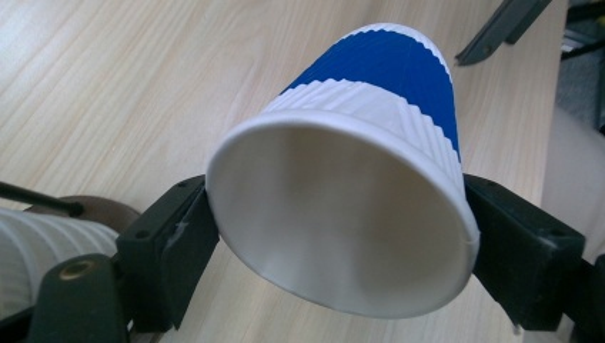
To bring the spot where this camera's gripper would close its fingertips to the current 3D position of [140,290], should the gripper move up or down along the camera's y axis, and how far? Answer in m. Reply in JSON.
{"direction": "down", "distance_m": 0.018}

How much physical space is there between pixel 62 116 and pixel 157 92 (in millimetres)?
63

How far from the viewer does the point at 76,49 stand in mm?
218

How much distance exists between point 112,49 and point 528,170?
317 millimetres

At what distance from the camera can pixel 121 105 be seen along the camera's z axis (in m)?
0.21

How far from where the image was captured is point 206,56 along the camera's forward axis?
22.7cm

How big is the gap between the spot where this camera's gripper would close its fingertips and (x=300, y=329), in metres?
0.11

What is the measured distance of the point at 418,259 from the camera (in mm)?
85

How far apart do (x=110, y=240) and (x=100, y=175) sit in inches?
2.30

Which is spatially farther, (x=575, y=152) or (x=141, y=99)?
(x=575, y=152)

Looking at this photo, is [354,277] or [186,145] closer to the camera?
[354,277]

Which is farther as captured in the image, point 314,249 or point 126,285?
point 314,249

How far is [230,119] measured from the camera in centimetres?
21.6

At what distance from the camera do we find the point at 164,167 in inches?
7.95

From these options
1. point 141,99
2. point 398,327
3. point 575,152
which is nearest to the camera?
point 398,327

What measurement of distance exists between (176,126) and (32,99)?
0.316 ft

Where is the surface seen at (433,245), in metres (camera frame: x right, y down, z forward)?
(0.034, 0.019, 0.082)

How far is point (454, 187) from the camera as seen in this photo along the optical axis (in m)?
0.06

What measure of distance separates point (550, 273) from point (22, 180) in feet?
0.85

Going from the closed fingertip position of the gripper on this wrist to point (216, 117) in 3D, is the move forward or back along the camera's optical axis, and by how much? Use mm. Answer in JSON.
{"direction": "forward", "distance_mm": 101}

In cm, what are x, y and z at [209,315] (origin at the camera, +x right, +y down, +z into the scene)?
(-5.5, 8.4, 18.2)

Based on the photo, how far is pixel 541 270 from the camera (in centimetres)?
6.2

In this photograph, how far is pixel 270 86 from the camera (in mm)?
226

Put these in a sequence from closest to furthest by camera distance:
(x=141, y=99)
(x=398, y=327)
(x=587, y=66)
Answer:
(x=398, y=327) < (x=141, y=99) < (x=587, y=66)

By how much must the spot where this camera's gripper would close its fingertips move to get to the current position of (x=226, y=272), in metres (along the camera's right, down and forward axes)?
(-0.057, 0.054, 0.076)

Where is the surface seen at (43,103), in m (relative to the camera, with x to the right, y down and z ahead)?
(-0.173, -0.046, 0.205)

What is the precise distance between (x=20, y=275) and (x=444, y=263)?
12.4 cm
